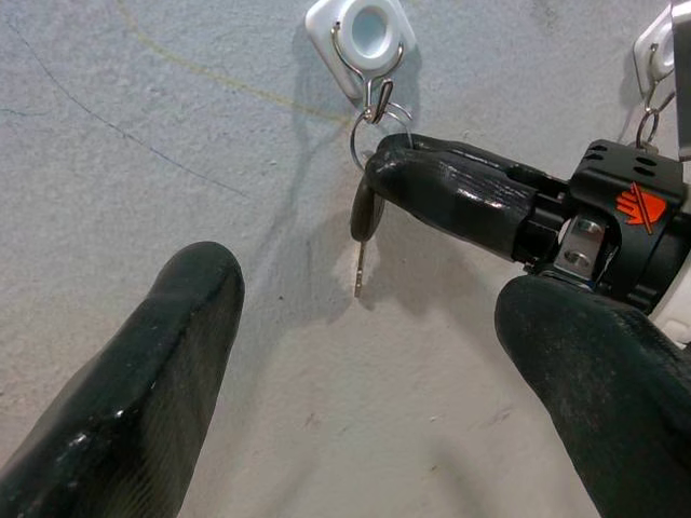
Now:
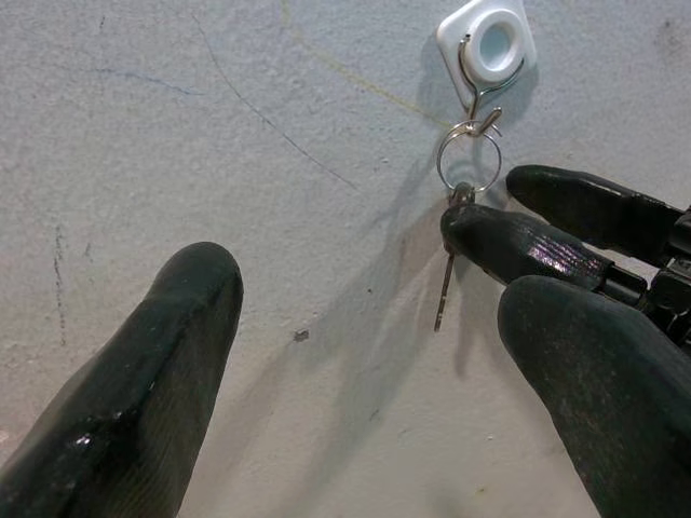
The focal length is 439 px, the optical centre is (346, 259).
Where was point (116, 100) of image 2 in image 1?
out of view
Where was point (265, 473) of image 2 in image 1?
[202, 499]
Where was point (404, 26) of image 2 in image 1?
[267, 18]
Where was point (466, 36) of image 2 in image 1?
[337, 23]
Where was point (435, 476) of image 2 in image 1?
[384, 466]
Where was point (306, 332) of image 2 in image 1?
hidden
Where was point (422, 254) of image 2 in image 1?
[330, 253]
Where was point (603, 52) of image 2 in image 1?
[482, 28]
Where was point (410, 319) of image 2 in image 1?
[330, 320]
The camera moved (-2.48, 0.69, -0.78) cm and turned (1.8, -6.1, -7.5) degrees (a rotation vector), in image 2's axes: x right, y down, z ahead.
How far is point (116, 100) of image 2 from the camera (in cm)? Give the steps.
Match in image 1: out of view, so can't triangulate
Estimated depth ≈ 16.0 cm
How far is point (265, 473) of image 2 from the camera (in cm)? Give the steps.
Match in image 1: (202, 499)
Lens distortion: small
With the camera's turn undone = (202, 499) rotated by (-1.8, 6.1, 7.5) degrees = (220, 491)
Shift in x = 220 − 265 = -45 px
Pixels from centre = 220 − 346 = -126 px
Depth = (focal length × move right − pixels from centre × move ahead) / shift = (439 × (-2.48) − (-126) × (-0.78)) / (-45) = (-1088.72 − 98.28) / (-45) = -1187 / (-45) = 26.4 cm
